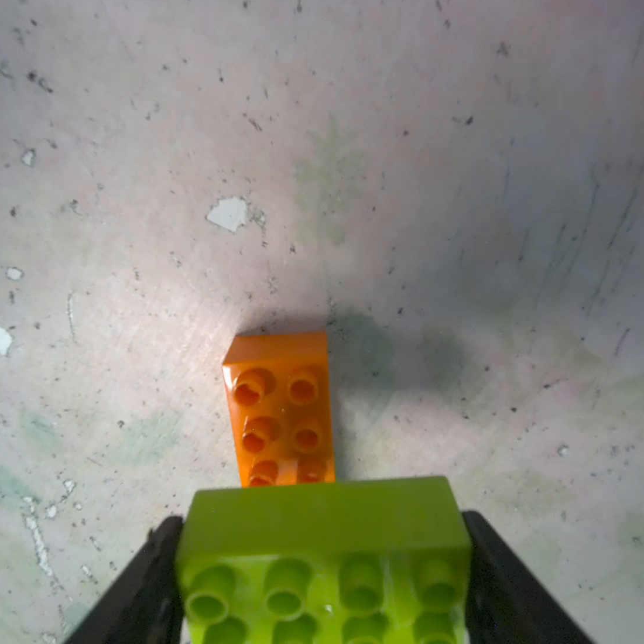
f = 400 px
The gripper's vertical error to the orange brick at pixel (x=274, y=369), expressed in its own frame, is 2.7 cm up.
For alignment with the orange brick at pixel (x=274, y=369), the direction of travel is left.
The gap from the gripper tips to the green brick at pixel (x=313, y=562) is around 2.6 cm.
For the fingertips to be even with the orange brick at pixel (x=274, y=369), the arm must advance 2.3 cm.
